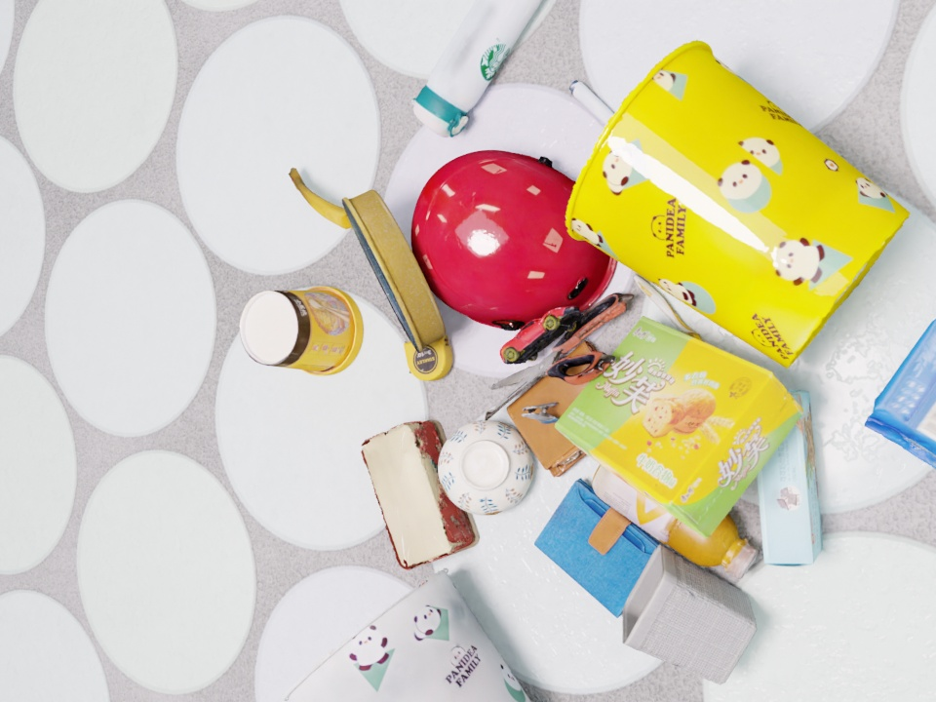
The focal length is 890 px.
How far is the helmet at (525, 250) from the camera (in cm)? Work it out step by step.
Edge pixels: (417, 263), (615, 263)
True size ~ 22.4 cm
Size in pixels = 615 - 417 = 198 px
Depth = focal length * true size / size in pixels = 890 * 22.4 / 198 = 100.7 cm
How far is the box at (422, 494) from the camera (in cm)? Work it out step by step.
Edge pixels: (395, 426), (441, 558)
True size ~ 17.1 cm
Size in pixels = sqrt((441 - 395)**2 + (558 - 426)**2) = 140 px
Depth = focal length * true size / size in pixels = 890 * 17.1 / 140 = 108.7 cm
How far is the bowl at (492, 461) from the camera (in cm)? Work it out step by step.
Edge pixels: (437, 467), (534, 467)
True size ~ 11.3 cm
Size in pixels = 534 - 437 = 97 px
Depth = focal length * true size / size in pixels = 890 * 11.3 / 97 = 103.7 cm
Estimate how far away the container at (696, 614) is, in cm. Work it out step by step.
Edge pixels: (634, 587), (745, 649)
True size ~ 13.4 cm
Size in pixels = sqrt((745 - 634)**2 + (649 - 587)**2) = 127 px
Depth = focal length * true size / size in pixels = 890 * 13.4 / 127 = 93.9 cm
